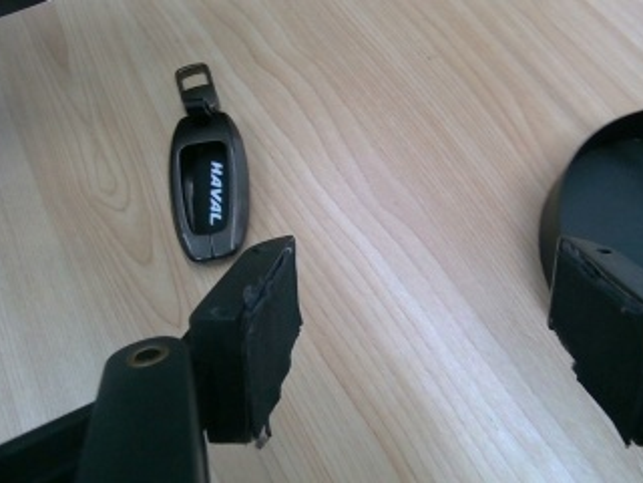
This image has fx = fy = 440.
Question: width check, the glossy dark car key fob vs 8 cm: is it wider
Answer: no

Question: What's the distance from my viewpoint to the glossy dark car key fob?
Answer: roughly 23.8 cm

